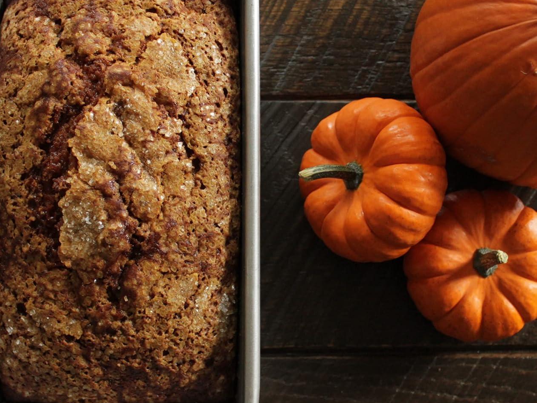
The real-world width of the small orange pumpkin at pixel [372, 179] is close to 7.1 cm.
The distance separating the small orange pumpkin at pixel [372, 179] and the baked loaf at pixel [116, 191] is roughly 12.7 cm.
